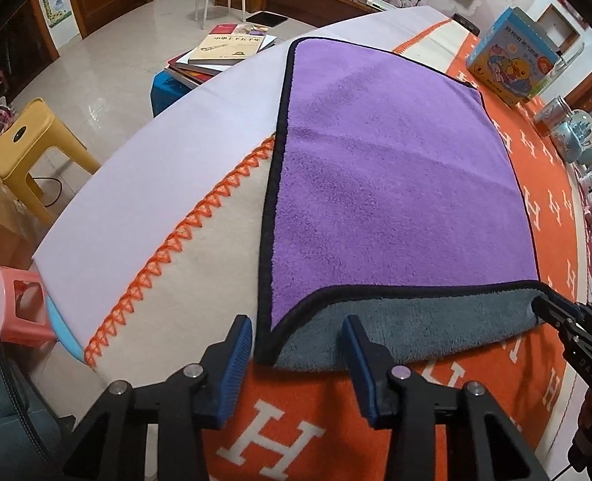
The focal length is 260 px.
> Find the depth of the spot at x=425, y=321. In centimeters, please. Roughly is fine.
Its depth is about 14 cm.
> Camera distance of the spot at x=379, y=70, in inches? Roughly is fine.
I'd say 9 in.
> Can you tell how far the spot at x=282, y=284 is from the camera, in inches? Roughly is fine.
I'd say 6 in.
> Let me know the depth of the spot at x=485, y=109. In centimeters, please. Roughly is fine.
Somewhere near 27 cm.
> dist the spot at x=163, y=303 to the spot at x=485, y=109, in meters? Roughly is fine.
About 0.45 m.
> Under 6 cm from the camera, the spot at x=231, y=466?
no
